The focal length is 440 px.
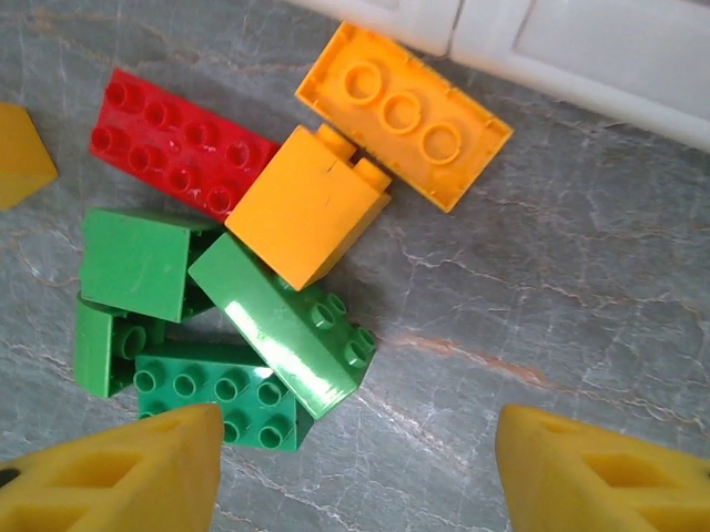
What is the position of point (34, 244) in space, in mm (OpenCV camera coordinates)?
(-140, -8, 186)

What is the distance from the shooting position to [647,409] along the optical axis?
147 mm

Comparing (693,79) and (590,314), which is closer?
(693,79)

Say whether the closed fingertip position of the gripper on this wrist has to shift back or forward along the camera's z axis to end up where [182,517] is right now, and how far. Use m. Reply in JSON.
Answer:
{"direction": "back", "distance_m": 0.020}

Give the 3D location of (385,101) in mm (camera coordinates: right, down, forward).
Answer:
(8, -51, 137)

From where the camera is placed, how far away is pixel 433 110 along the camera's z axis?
138mm

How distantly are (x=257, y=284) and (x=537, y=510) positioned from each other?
93mm

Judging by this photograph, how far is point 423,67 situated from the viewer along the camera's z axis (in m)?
0.133

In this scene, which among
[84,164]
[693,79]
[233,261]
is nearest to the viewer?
[693,79]

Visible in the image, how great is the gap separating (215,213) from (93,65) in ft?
0.284

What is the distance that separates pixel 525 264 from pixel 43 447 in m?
0.227

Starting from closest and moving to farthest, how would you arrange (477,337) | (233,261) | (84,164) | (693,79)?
(693,79) → (233,261) → (477,337) → (84,164)

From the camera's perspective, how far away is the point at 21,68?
17.5 centimetres

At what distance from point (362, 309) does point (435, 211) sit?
45mm

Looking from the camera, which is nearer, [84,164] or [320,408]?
[320,408]

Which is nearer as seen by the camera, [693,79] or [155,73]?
[693,79]

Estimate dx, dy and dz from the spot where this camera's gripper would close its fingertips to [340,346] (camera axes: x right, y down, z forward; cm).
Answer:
(-0.7, -0.8, 4.5)

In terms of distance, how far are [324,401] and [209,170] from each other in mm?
85

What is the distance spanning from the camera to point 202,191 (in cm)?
14.6

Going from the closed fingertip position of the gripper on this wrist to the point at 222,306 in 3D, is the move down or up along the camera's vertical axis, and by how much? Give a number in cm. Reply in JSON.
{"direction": "up", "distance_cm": 2.1}

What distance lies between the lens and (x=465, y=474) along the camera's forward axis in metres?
0.162

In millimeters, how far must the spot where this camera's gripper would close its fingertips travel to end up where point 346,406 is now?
77

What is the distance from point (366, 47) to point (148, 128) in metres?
0.079

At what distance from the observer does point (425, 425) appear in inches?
6.40

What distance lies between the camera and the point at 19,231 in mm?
186

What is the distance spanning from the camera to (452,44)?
11.2cm

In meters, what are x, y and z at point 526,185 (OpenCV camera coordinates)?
(0.056, -0.026, 0.145)
